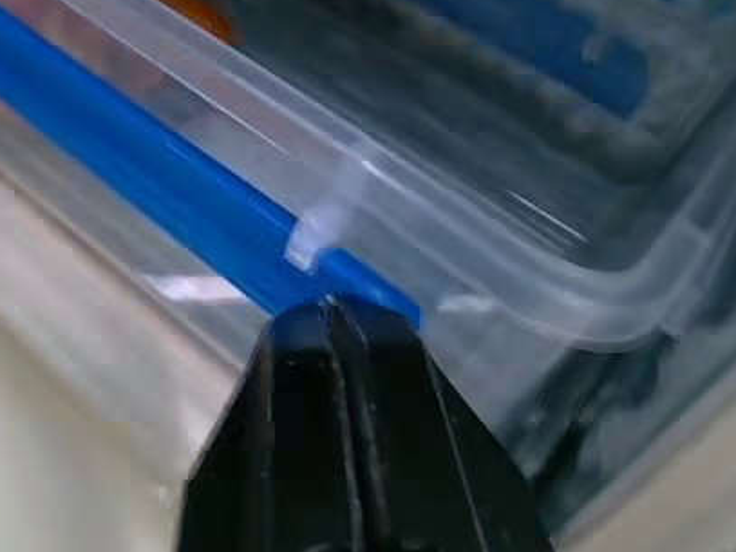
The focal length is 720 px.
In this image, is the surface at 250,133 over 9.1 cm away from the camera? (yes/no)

yes

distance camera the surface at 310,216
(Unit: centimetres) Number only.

11.5

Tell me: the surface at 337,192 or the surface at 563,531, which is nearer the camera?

surface at 337,192

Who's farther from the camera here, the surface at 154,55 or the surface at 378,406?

surface at 154,55

